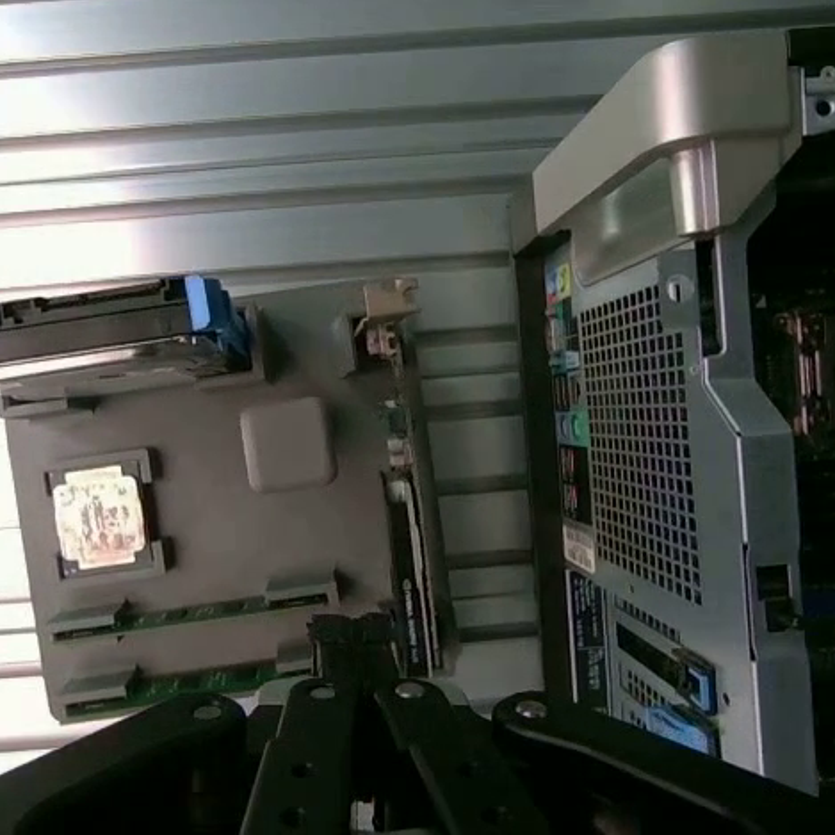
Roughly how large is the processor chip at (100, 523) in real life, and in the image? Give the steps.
Real span ≈ 5.0 cm
Opposite edges: (93, 468), (106, 567)
Span in the image = √((106 - 93)² + (567 - 468)²) = 100 px
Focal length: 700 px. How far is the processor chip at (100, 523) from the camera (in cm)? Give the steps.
Depth = focal length · real span / span in the image = 700 · 5.0 / 100 = 35.0 cm
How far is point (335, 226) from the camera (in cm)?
37.1
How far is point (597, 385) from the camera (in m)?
0.302
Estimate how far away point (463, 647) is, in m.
0.374
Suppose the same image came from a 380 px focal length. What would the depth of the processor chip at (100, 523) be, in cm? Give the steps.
Depth = focal length · real span / span in the image = 380 · 5.0 / 100 = 19.0 cm
